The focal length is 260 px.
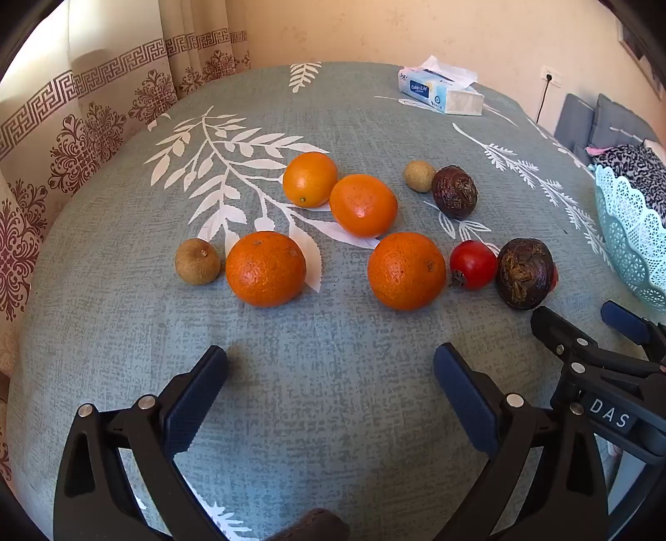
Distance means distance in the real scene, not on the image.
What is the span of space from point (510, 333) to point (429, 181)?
119mm

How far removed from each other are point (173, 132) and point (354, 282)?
327mm

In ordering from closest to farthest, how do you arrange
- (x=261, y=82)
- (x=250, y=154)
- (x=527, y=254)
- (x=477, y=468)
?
(x=477, y=468), (x=527, y=254), (x=250, y=154), (x=261, y=82)

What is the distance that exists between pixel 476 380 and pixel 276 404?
8.1 centimetres

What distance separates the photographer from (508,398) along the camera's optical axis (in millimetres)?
61

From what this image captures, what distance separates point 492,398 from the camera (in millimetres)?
64

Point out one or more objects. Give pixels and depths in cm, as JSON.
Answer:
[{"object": "red fruit", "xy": [472, 264], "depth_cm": 12.1}, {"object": "small brown longan", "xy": [197, 261], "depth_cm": 12.4}]

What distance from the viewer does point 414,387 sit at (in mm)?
102

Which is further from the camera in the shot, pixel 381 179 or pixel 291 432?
pixel 381 179

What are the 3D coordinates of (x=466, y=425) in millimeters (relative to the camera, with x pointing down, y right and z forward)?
(54, 49, 70)

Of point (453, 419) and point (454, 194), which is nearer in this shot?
point (453, 419)

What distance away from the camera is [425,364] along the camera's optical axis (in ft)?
0.354

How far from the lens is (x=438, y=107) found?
11.78 inches

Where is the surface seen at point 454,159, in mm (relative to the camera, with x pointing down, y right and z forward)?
(-116, 126, 218)

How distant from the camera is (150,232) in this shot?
0.535ft

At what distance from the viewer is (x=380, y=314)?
12.5cm

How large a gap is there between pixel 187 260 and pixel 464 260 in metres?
0.148

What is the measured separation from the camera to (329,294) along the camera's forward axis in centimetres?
13.2
